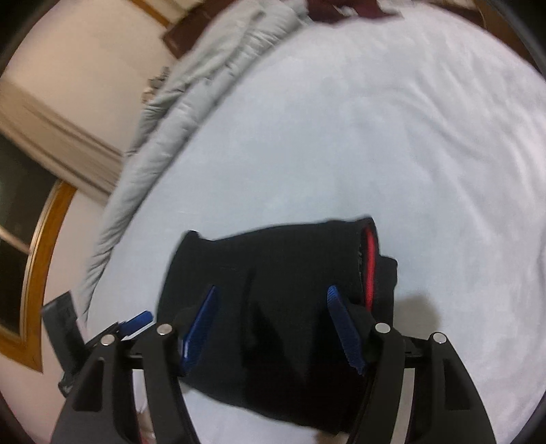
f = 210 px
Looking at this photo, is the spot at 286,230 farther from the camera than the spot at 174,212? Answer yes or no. No.
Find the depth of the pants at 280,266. 0.157 m.
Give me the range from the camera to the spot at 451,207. I'd estimate 0.124 m.
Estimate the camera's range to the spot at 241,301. Somewhere near 0.166 m.
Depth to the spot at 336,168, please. 0.226 m, roughly.
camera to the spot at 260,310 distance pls 0.151 m from the camera.
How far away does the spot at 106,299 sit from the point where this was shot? 0.521 m.
